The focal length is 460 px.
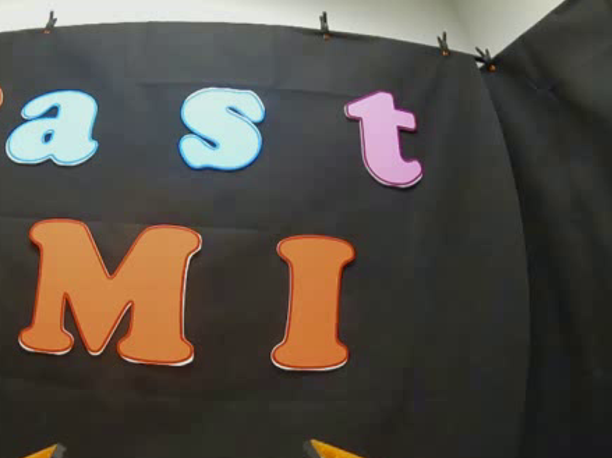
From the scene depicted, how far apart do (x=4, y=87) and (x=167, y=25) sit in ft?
1.541

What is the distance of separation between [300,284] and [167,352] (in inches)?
11.43

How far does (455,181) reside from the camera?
41.01 inches

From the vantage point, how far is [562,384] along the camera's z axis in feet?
2.695

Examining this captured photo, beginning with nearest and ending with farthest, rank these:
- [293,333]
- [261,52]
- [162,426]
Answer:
1. [162,426]
2. [293,333]
3. [261,52]

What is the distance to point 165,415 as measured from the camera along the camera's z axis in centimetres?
73.1

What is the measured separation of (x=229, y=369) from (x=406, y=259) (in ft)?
1.446

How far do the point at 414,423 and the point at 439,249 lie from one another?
0.416 meters

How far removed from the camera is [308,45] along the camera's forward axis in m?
1.128

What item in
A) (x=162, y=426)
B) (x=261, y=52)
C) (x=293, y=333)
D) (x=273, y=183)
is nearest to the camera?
(x=162, y=426)

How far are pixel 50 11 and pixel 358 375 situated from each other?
1500 mm

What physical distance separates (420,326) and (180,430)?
52.2cm

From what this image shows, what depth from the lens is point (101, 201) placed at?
33.58 inches

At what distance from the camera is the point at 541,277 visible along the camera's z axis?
0.960 meters

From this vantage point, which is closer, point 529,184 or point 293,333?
point 293,333

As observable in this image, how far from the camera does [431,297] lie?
92.7 centimetres

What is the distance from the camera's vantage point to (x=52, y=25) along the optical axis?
104.0 centimetres

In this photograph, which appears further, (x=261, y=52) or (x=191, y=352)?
(x=261, y=52)

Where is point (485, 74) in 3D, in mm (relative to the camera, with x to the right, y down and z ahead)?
(573, -530, 1243)

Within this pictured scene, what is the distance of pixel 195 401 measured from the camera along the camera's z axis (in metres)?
0.752

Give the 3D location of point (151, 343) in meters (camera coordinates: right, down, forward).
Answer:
(-0.275, 0.239, 0.771)

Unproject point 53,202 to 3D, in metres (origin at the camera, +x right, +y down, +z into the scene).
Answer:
(-0.509, -0.071, 0.832)

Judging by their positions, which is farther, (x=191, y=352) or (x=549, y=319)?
(x=549, y=319)
